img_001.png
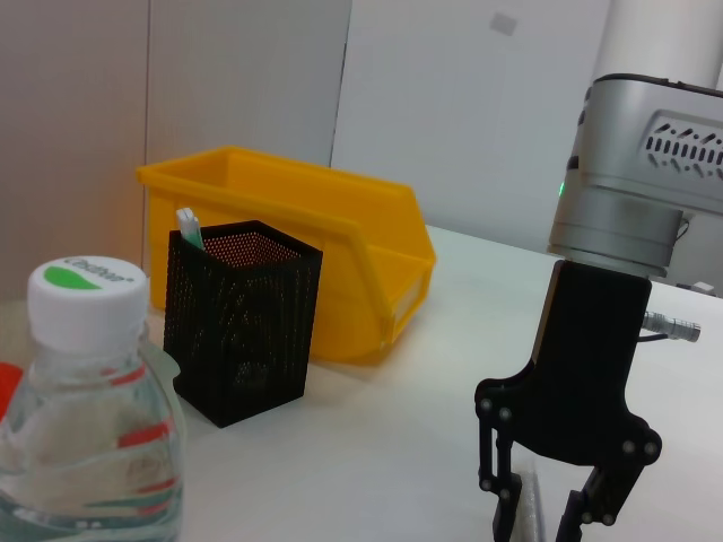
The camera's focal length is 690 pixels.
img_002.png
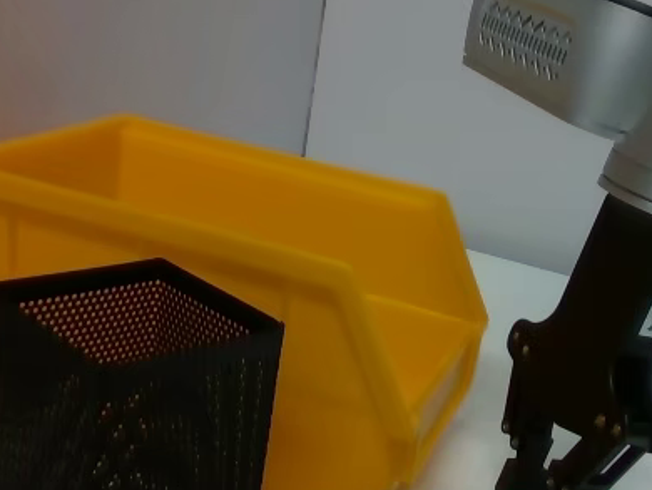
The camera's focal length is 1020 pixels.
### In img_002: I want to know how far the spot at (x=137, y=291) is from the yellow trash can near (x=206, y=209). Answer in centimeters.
Approx. 15.8 cm.

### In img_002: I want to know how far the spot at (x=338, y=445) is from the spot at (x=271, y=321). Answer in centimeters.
Approx. 8.4 cm.

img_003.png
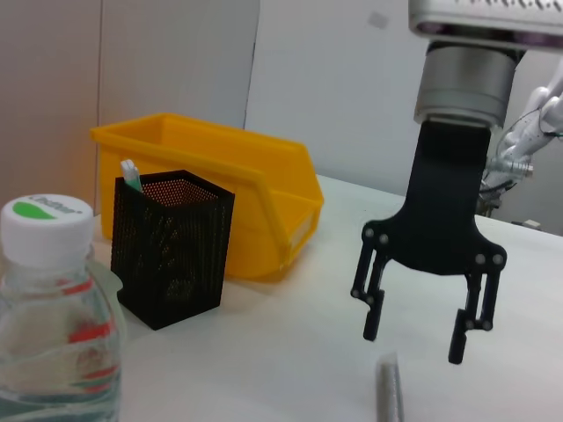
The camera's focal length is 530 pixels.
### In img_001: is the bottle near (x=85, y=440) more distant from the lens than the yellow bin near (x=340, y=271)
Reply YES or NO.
NO.

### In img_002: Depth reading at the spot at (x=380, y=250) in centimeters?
Approx. 51.3 cm.

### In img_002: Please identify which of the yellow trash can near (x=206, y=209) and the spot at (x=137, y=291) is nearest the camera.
The spot at (x=137, y=291).

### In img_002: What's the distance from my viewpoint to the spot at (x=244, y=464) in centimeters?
Approx. 35.2 cm.

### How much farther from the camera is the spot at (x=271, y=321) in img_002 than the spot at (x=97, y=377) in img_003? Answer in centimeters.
12.1 cm.

